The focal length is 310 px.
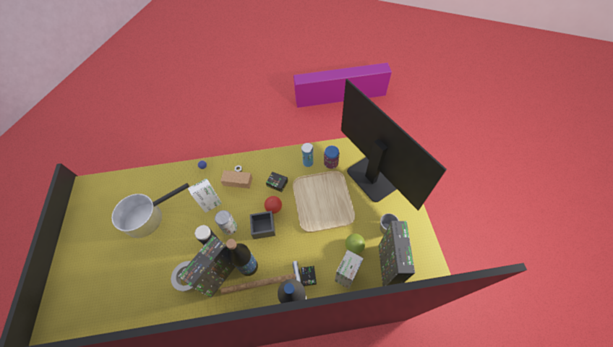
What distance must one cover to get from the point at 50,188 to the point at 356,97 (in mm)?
1393

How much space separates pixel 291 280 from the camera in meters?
0.98

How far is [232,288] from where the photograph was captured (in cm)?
119.0

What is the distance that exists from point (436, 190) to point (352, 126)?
1.33m

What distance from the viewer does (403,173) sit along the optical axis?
1.20 metres

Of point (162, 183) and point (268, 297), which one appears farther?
point (162, 183)

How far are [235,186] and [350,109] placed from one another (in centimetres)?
63.5

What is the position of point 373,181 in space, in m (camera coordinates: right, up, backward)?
(0.305, -0.035, -1.396)

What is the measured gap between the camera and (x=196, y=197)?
126.7 centimetres

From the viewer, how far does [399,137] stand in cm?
110.0

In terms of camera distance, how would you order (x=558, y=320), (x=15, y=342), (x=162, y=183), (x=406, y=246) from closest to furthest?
(x=406, y=246)
(x=15, y=342)
(x=162, y=183)
(x=558, y=320)

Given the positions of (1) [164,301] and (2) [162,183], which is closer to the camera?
(1) [164,301]

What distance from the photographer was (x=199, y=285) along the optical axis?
41.37 inches

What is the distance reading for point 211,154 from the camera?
2616mm

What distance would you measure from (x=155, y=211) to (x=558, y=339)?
2367 mm

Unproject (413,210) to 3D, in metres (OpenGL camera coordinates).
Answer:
(0.473, -0.165, -1.357)

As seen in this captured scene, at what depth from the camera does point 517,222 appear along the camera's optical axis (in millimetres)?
2213
